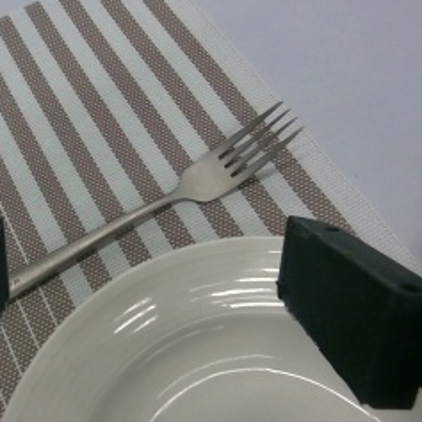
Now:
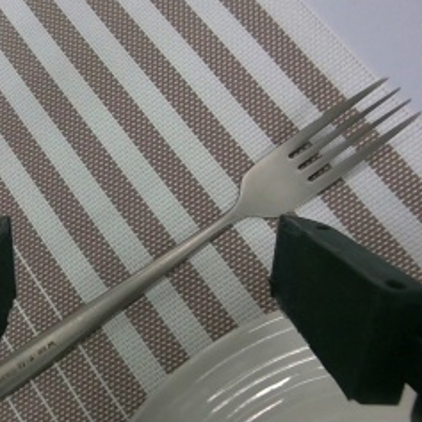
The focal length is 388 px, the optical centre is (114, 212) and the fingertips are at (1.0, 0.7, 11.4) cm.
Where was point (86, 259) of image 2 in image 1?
[56, 221]
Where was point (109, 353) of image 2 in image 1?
[62, 295]
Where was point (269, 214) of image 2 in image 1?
[201, 200]
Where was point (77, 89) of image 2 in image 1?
[72, 104]
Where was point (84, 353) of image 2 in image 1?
[42, 294]
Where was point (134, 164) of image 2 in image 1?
[105, 159]
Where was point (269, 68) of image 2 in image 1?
[208, 92]
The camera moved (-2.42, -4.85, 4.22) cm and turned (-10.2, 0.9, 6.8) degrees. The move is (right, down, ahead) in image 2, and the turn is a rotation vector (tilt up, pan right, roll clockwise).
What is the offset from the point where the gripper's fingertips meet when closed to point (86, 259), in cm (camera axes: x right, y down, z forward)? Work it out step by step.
Same point in image 1: (56, 221)
Lens distortion: small
With the camera's turn undone = (56, 221) rotated by (10.2, -0.9, -6.8) degrees = (46, 159)
Shift in y = 159 − 259 = -100 px
Pixels from centre = 159 − 212 = -53 px
Depth = (focal length × move down − pixels from centre × move ahead) / shift = (388 × (-4.85) − (-53) × 4.22) / (-100) = (-1881.8 − (-223.66)) / (-100) = -1658.14 / (-100) = 16.6 cm
Right of the camera = (x − centre x) × depth / focal length = (86 − 114) × 16.6 / 388 = -1.2 cm
Down from the camera = (y − centre y) × depth / focal length = (259 − 212) × 16.6 / 388 = 2.0 cm
Offset = (right, down, depth) − fingertips = (-1.2, 2.0, 16.6) − (1.0, 0.7, 11.4) = (-2.2, 1.3, 5.2) cm
Would closing now pinch that exact spot? no
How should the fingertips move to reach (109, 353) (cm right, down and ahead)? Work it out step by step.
Same point in image 1: (62, 295)
Lens distortion: small
With the camera's turn undone = (62, 295) rotated by (10.2, -0.9, -6.8) degrees = (63, 231)
Shift in y = 231 − 353 = -122 px
Pixels from centre = 231 − 212 = 19 px
Depth = (focal length × move down − pixels from centre × move ahead) / shift = (388 × (-4.85) − 19 × 4.22) / (-122) = (-1881.8 − 80.18) / (-122) = -1961.98 / (-122) = 16.1 cm
Right of the camera = (x − centre x) × depth / focal length = (109 − 114) × 16.1 / 388 = -0.2 cm
Down from the camera = (y − centre y) × depth / focal length = (353 − 212) × 16.1 / 388 = 5.9 cm
Offset = (right, down, depth) − fingertips = (-0.2, 5.9, 16.1) − (1.0, 0.7, 11.4) = (-1.2, 5.2, 4.7) cm
Would closing now pinch that exact spot? no
